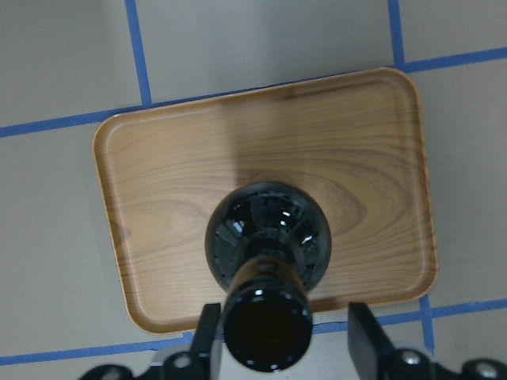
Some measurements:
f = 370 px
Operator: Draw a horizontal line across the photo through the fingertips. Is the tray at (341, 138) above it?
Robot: yes
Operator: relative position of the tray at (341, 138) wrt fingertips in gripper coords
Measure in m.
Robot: 0.069 metres right, then 0.088 metres up, then 0.198 metres forward
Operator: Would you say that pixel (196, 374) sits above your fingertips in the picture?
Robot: no
